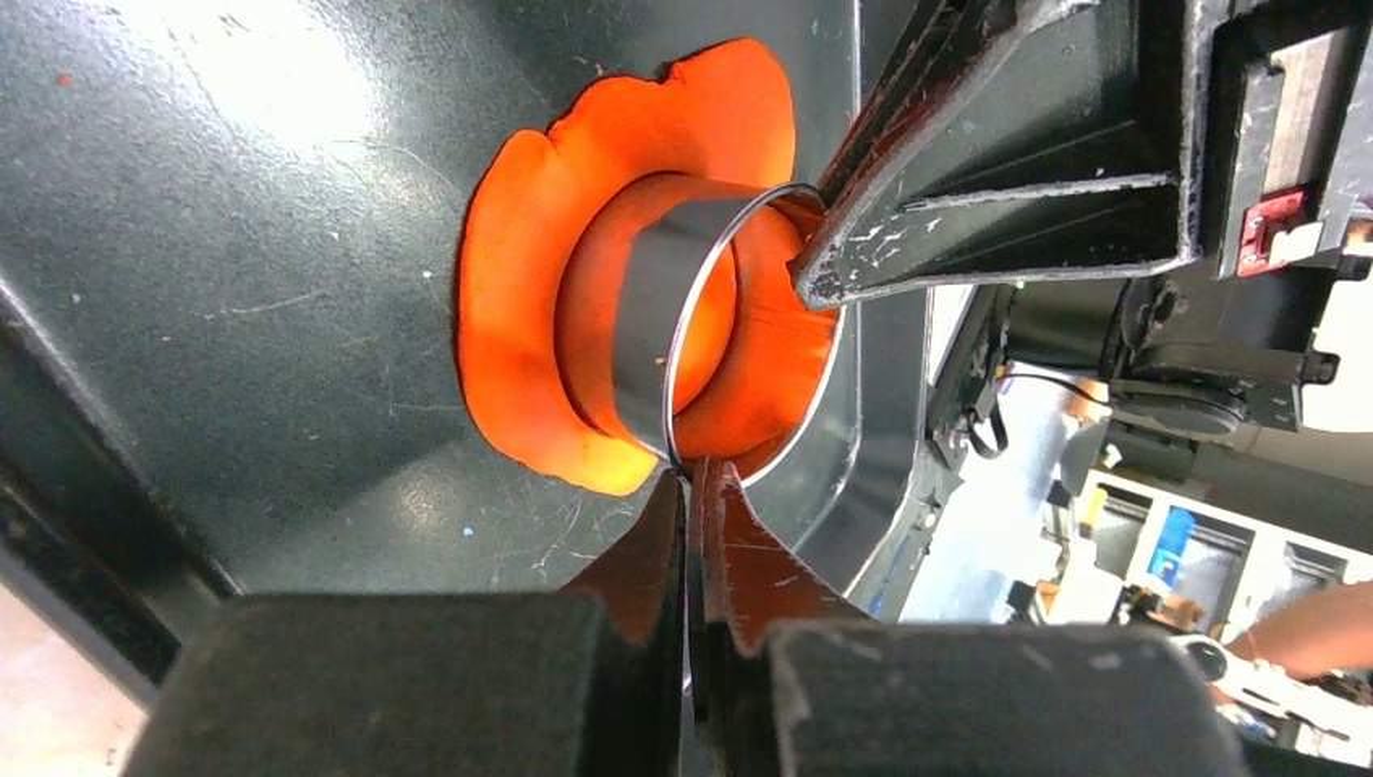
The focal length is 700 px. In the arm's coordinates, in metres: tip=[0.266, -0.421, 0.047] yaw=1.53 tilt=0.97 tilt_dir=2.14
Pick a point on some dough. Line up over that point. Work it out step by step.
Dough: at (518, 259)
Spot straight below the gripper: (598, 438)
Gap right in the image ~ -0.020 m
Gap up in the image ~ 0.045 m
Image right, in the arm's axes = (cos(yaw), sin(yaw)) = (cos(1.53), sin(1.53)) = (0.041, 0.999)
Image up, in the arm's axes = (-sin(yaw), cos(yaw)) = (-0.999, 0.041)
Move = gap right * image right + gap up * image up = -0.020 * (0.041, 0.999) + 0.045 * (-0.999, 0.041) = (-0.046, -0.018) m
New position = tip + move = (0.266, -0.421) + (-0.046, -0.018) = (0.220, -0.439) m
Length of the move = sqrt((-0.046)**2 + (-0.018)**2) = 0.049 m
Lined up to begin with (within 0.02 m)? 0.049 >= 0.02, so no
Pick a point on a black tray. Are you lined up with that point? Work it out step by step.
Black tray: at (243, 243)
Spot straight below the gripper: (598, 438)
Gap right in the image ~ -0.066 m
Gap up in the image ~ 0.055 m
Image right, in the arm's axes = (cos(yaw), sin(yaw)) = (cos(1.53), sin(1.53)) = (0.041, 0.999)
Image up, in the arm's axes = (-sin(yaw), cos(yaw)) = (-0.999, 0.041)
Move = gap right * image right + gap up * image up = -0.066 * (0.041, 0.999) + 0.055 * (-0.999, 0.041) = (-0.058, -0.064) m
New position = tip + move = (0.266, -0.421) + (-0.058, -0.064) = (0.208, -0.485) m
Length of the move = sqrt((-0.058)**2 + (-0.064)**2) = 0.086 m
Lined up (within 0.02 m)? 0.086 >= 0.02, so no
